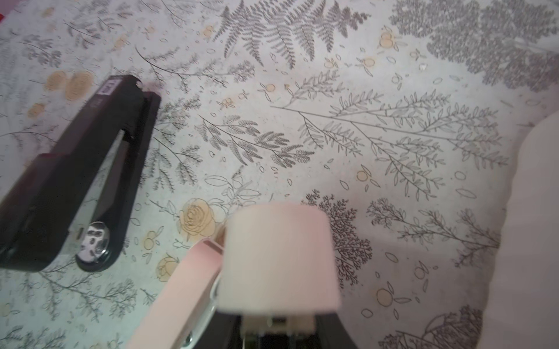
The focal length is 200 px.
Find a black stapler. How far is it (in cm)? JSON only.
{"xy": [59, 192], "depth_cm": 12.2}
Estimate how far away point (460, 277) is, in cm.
11.5
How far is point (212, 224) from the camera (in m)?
0.15
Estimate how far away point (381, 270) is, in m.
0.12
